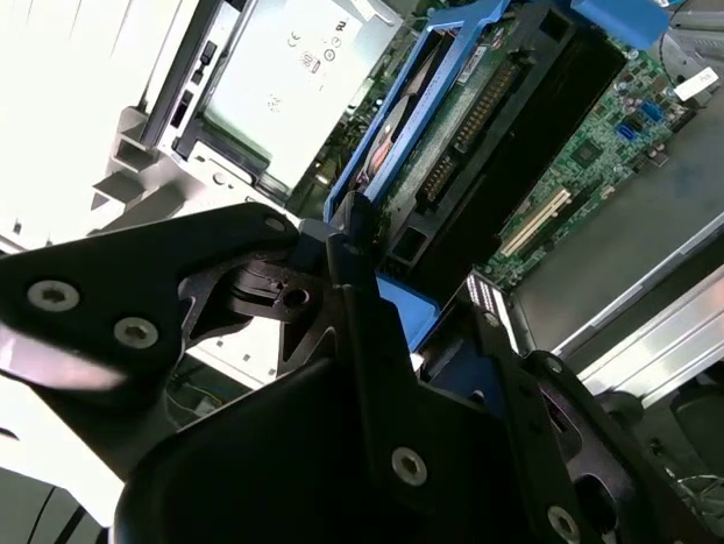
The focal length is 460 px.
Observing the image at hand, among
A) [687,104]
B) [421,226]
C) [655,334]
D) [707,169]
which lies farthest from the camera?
[655,334]

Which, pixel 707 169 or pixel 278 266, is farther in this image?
pixel 707 169

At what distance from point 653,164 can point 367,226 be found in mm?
381

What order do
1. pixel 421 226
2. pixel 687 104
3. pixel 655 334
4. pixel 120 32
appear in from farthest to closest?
pixel 655 334, pixel 120 32, pixel 687 104, pixel 421 226

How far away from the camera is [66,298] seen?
68mm

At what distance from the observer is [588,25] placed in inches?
4.23

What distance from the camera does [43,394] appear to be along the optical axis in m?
0.064

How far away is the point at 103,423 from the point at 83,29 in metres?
0.498

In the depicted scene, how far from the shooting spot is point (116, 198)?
46.5 cm

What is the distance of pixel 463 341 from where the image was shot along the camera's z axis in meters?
0.122

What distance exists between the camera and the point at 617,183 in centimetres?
43.7

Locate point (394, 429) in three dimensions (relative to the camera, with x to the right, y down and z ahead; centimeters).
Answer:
(0.5, 2.4, 7.1)

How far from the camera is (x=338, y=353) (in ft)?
0.289

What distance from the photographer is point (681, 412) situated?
0.735 meters

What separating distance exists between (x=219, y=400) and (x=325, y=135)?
5.480ft

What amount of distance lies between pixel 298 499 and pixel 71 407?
3.5cm

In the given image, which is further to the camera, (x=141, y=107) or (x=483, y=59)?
(x=141, y=107)

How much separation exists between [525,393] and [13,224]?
2.121ft

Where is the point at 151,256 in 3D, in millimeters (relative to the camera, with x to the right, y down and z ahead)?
(-38, -3, 83)

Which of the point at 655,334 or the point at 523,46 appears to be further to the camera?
the point at 655,334

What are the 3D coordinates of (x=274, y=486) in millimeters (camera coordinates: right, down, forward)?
(-12, 29, 62)

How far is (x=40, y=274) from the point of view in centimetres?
6.9

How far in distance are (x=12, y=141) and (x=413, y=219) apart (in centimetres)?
55.4
